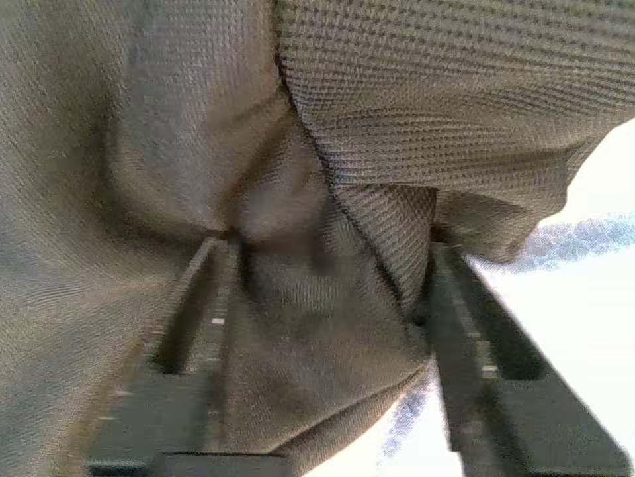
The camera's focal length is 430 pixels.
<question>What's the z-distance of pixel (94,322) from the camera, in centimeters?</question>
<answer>13.1</answer>
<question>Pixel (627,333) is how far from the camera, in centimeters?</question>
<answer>13.1</answer>
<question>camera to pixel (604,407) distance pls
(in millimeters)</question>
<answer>137</answer>
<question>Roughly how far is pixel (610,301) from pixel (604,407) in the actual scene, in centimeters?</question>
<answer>3.5</answer>
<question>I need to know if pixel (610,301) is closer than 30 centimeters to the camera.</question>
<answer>yes</answer>
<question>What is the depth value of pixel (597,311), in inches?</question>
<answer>5.1</answer>
